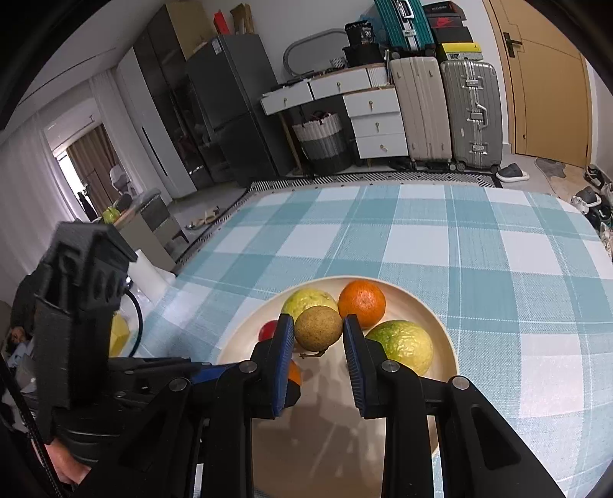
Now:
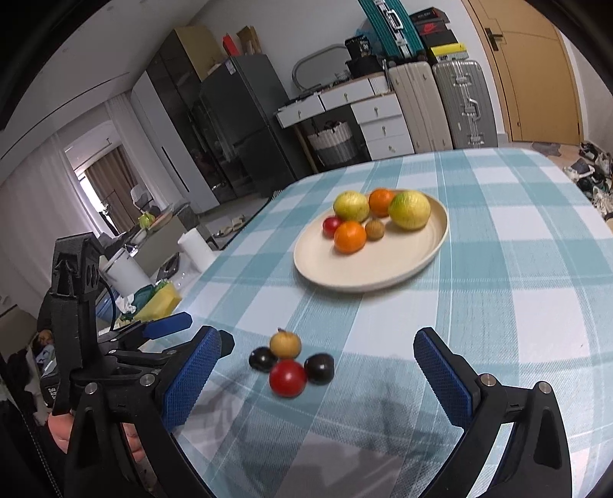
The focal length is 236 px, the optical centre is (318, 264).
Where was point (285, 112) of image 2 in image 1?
[270, 98]
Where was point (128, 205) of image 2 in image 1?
[108, 185]
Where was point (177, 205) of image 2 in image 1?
[147, 197]
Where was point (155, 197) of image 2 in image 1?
[132, 179]
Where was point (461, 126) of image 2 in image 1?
[464, 133]
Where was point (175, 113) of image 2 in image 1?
[158, 92]
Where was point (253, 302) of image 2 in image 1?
hidden
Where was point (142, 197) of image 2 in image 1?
[121, 178]
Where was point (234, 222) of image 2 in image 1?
[207, 214]
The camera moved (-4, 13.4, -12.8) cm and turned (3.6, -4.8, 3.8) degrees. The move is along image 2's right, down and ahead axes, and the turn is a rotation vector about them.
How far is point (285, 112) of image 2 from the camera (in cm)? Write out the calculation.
Match in image 1: (270, 98)
Lens distortion: too large to triangulate
Depth by eye ≈ 160.8 cm
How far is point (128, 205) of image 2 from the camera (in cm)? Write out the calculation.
Match in image 1: (108, 185)
Lens distortion: too large to triangulate
Depth by eye ≈ 341.6 cm
